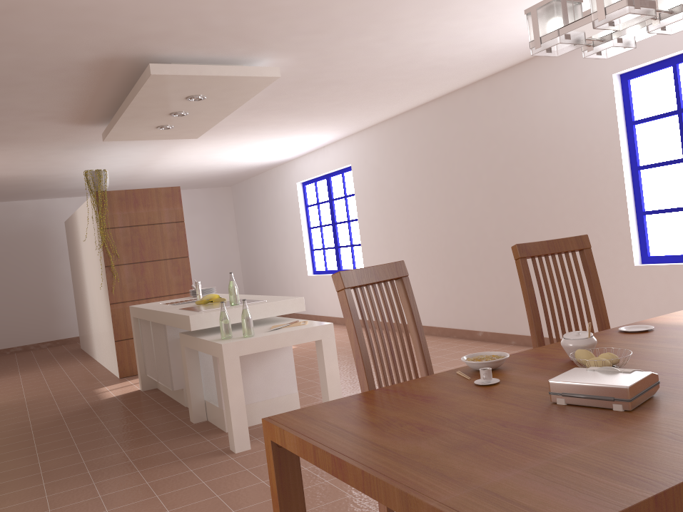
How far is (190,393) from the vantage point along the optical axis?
14.7 ft

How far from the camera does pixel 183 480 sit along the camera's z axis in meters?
3.36

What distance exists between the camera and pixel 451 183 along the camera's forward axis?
6459mm

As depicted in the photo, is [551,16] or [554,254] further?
[554,254]

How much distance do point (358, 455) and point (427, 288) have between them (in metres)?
5.90

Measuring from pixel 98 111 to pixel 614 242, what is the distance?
432 centimetres

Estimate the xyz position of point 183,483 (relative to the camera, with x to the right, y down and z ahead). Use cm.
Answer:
(-82, 119, 330)

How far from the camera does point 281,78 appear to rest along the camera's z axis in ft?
16.5

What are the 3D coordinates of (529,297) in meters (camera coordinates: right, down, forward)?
(0.70, 0.15, 2.34)

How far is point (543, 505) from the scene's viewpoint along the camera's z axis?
0.90 metres

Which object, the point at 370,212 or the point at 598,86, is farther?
the point at 370,212

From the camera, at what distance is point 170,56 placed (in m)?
4.16

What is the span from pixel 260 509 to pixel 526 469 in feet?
6.84

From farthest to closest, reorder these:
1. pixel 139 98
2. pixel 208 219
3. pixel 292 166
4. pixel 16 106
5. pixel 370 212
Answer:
pixel 208 219 → pixel 292 166 → pixel 370 212 → pixel 16 106 → pixel 139 98

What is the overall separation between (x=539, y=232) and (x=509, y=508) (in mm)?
4852

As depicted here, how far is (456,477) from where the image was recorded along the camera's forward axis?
104cm

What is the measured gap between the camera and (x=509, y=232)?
581cm

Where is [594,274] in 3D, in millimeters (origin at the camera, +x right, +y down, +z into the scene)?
(982, 73, 2450)

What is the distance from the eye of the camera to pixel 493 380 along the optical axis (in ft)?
5.40

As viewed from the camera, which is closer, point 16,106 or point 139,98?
point 139,98

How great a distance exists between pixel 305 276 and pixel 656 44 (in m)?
6.34

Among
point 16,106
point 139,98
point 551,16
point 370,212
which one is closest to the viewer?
point 551,16

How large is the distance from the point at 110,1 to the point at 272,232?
299 inches
